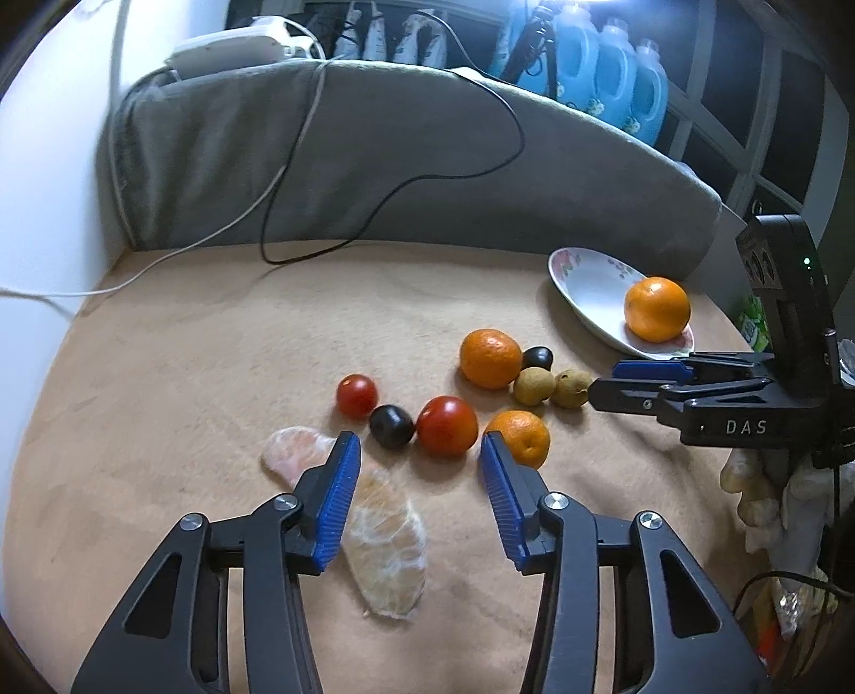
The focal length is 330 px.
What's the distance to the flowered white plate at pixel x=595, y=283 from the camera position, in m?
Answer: About 0.327 metres
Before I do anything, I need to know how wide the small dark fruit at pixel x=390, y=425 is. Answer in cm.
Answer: About 2.1 centimetres
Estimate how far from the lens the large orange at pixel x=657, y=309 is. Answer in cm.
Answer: About 24.3 centimetres
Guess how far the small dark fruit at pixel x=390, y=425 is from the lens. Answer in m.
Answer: About 0.162 metres
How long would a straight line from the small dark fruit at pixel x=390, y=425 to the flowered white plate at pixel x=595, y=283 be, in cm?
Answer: About 29.2 centimetres
